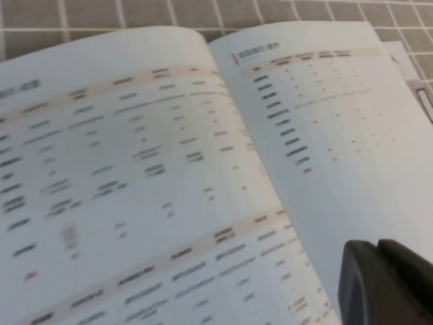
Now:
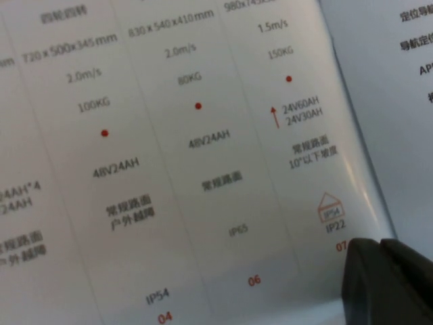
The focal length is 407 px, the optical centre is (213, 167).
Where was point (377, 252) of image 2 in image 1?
on the gripper
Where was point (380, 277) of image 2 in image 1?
on the gripper
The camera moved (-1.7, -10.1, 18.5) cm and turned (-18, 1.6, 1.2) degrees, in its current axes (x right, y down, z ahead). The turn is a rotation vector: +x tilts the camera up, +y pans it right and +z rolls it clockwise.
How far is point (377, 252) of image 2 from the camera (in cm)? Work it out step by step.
Match in image 1: it moves with the camera, so can't triangulate
Depth by eye ≈ 10.1 cm
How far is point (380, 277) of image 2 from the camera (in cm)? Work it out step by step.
Match in image 1: it moves with the camera, so can't triangulate
Depth by eye ≈ 8.8 cm
